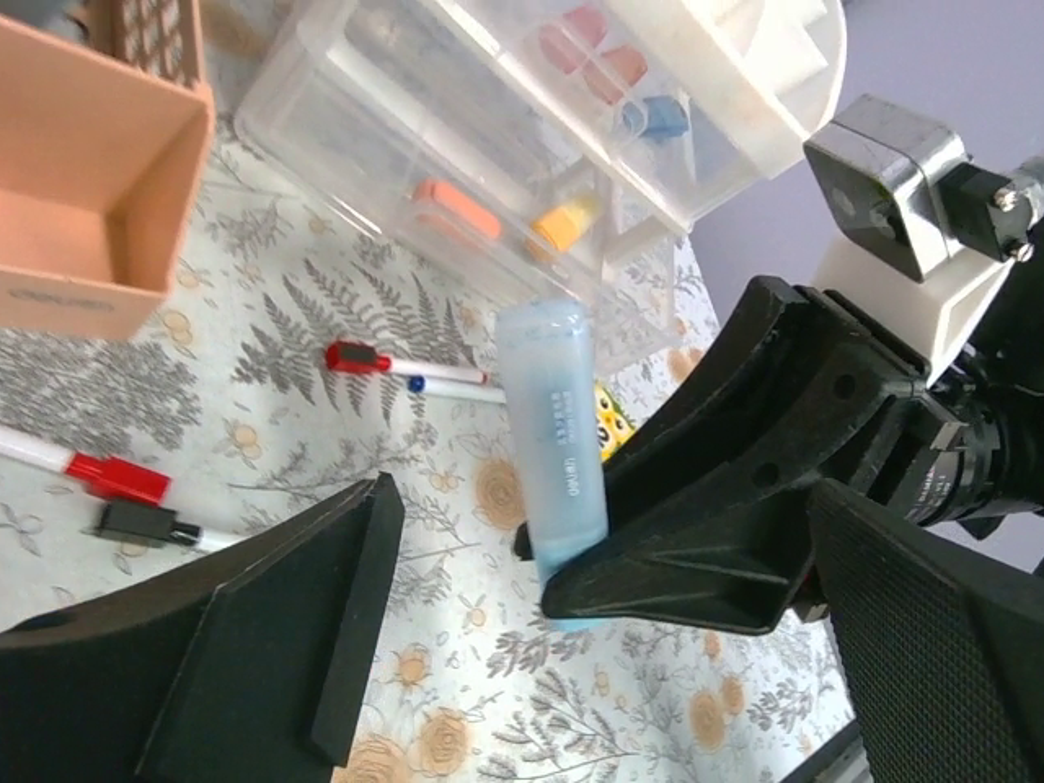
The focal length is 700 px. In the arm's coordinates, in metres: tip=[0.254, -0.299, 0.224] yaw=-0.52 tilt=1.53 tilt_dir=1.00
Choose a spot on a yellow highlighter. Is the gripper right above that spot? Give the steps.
Yellow highlighter: pixel (566, 221)
Going straight down, the gripper lands at: (184, 670)
Error right in the picture ~ 0.085 m
Error up in the picture ~ 0.249 m
Picture right, in the arm's axes = (cos(yaw), sin(yaw)) = (cos(-0.52), sin(-0.52)) = (0.868, -0.497)
Picture up, in the arm's axes = (-sin(yaw), cos(yaw)) = (0.497, 0.868)
Move = error right * picture right + error up * picture up = 0.085 * (0.868, -0.497) + 0.249 * (0.497, 0.868) = (0.198, 0.174) m
New position = tip + move = (0.254, -0.299) + (0.198, 0.174) = (0.452, -0.125) m
Distance to move = sqrt(0.198**2 + 0.174**2) = 0.264 m
Lined up (within 0.02 m)? 0.264 >= 0.02, so no
